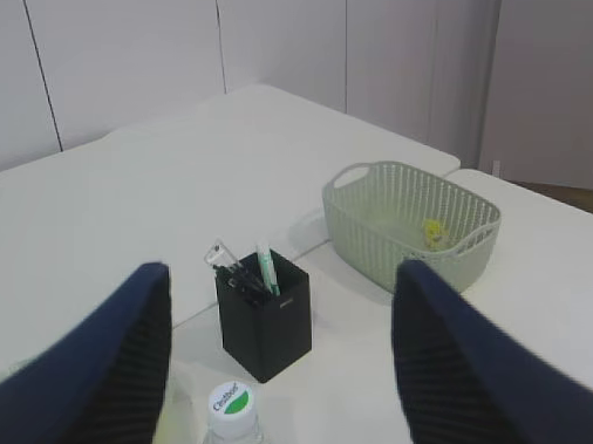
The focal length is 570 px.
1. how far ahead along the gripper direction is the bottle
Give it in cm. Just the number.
18.2
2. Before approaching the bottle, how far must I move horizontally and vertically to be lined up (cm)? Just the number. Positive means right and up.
(-2.7, -22.9)
